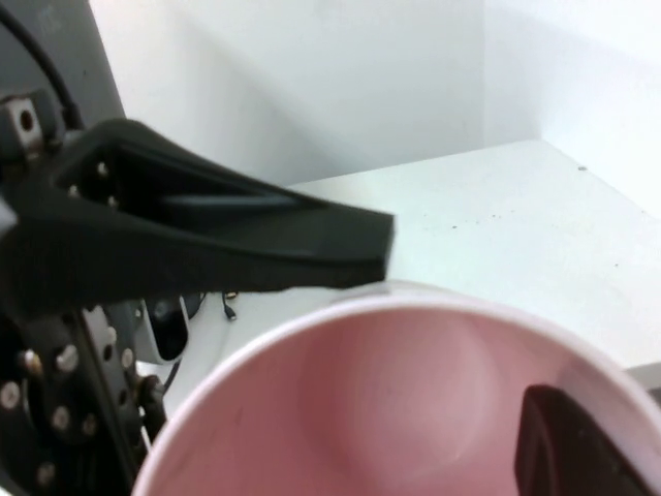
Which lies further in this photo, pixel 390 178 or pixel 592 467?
pixel 390 178

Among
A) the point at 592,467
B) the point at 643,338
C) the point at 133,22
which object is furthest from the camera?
the point at 133,22

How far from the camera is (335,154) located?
1.025 meters

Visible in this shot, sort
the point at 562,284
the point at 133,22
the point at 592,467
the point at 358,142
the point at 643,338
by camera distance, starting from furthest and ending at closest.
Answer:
the point at 358,142, the point at 133,22, the point at 562,284, the point at 643,338, the point at 592,467

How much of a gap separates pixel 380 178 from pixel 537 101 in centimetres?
25.4

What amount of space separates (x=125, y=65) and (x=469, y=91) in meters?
0.531

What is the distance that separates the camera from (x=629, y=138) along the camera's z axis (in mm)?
758

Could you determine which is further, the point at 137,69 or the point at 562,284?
the point at 137,69

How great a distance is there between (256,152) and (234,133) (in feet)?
0.148

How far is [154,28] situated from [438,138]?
0.475 meters

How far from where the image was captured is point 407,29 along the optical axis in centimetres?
94.7

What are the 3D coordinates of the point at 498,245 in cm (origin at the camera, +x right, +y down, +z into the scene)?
(21.4, -1.2, 76.0)

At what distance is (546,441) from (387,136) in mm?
958

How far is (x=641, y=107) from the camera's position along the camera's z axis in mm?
723

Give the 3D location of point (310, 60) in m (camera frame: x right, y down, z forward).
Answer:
(-0.018, -0.296, 0.948)

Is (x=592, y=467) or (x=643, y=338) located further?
(x=643, y=338)

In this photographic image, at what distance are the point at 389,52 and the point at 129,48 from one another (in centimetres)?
38.4

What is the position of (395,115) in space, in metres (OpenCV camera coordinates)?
(0.118, -0.227, 1.009)

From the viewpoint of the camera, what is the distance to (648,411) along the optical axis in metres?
0.099

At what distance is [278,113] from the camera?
97.6 centimetres

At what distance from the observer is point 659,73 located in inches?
26.90

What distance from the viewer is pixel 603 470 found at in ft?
0.269

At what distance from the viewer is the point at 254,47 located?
3.039 ft
